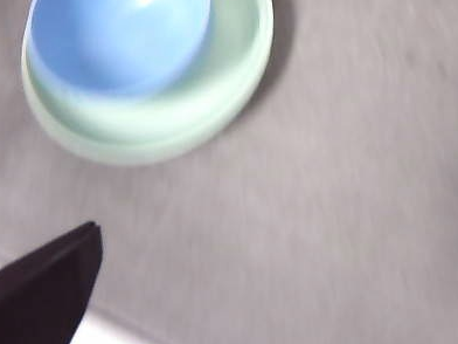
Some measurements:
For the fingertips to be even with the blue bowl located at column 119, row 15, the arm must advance 0.311 m.
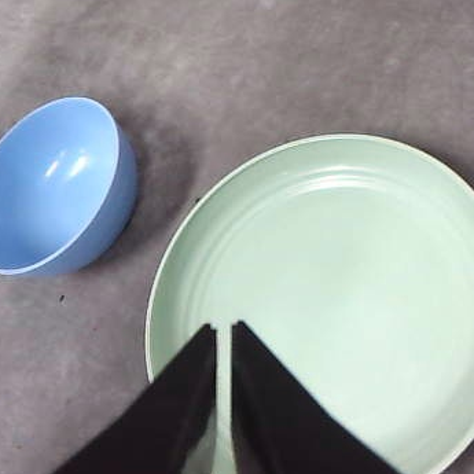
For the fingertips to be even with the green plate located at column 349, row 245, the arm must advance 0.208 m.
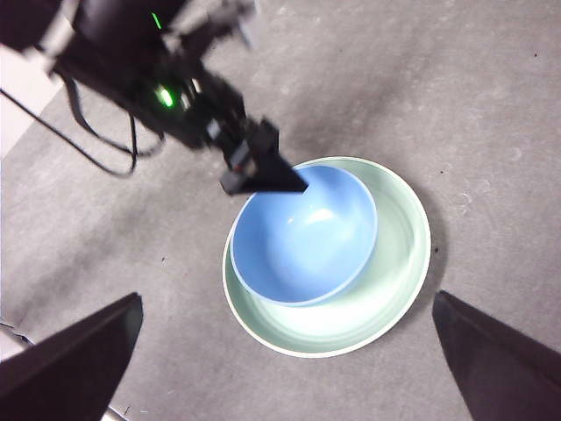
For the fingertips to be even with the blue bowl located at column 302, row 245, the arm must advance 0.253 m.
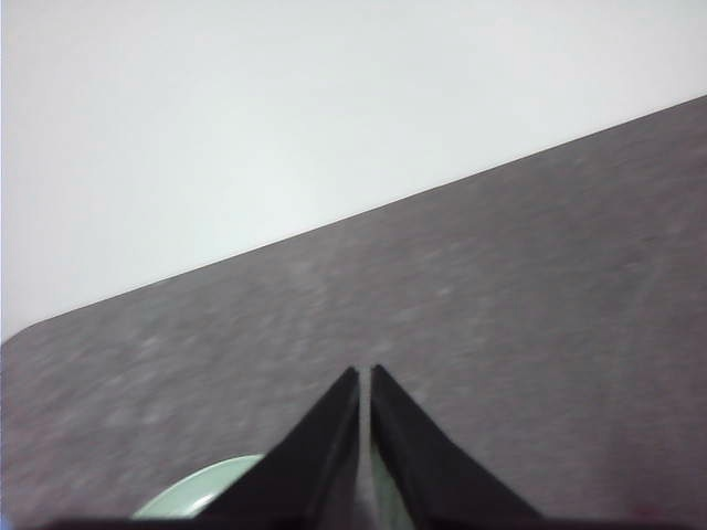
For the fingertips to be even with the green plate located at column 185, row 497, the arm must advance 0.177 m.
